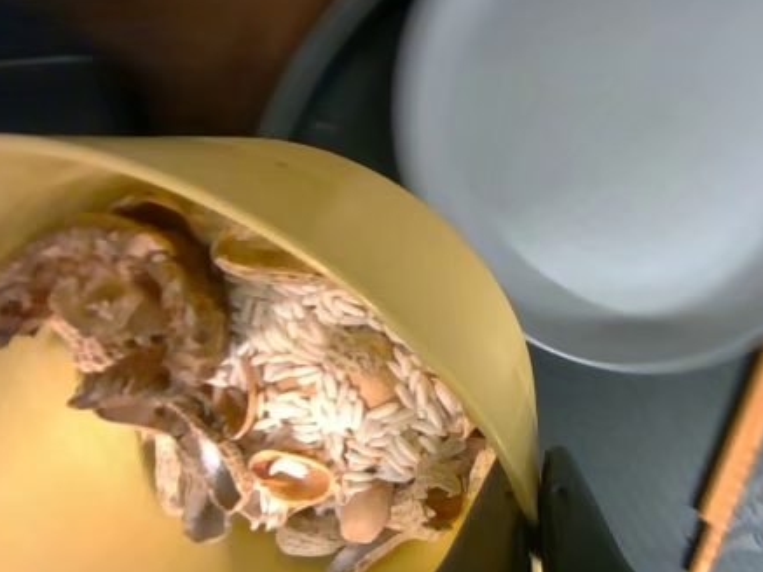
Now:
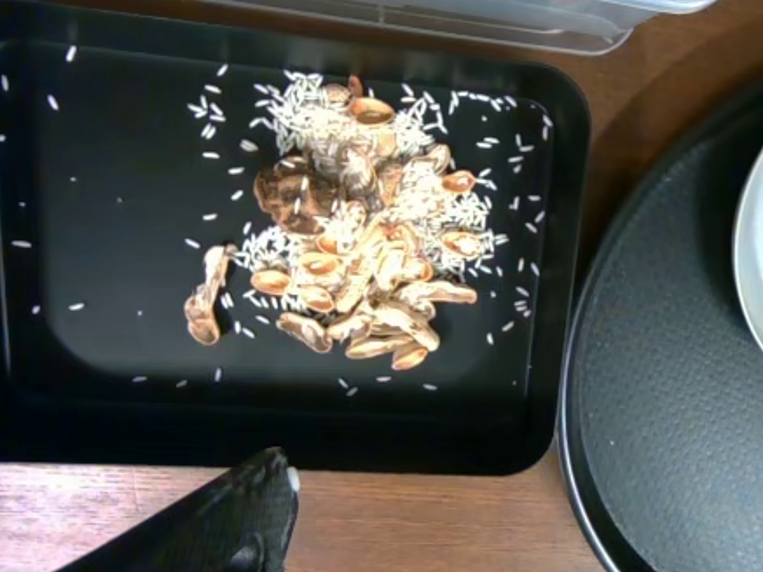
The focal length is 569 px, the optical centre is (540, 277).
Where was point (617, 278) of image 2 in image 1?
hidden
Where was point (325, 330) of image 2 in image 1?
out of view
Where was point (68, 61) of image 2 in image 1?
out of view
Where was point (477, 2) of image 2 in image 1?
out of view
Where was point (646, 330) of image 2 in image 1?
hidden
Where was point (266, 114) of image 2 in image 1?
out of view
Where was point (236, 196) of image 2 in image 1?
out of view
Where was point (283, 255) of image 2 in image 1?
out of view
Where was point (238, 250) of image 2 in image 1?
out of view
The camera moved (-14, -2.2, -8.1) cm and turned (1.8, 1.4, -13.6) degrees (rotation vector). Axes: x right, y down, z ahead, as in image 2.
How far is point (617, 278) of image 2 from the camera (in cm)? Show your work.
Same point in image 1: hidden, so can't triangulate
Estimated depth ≈ 29.2 cm
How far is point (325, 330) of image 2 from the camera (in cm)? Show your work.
Same point in image 1: out of view, so can't triangulate
Estimated depth ≈ 27.7 cm
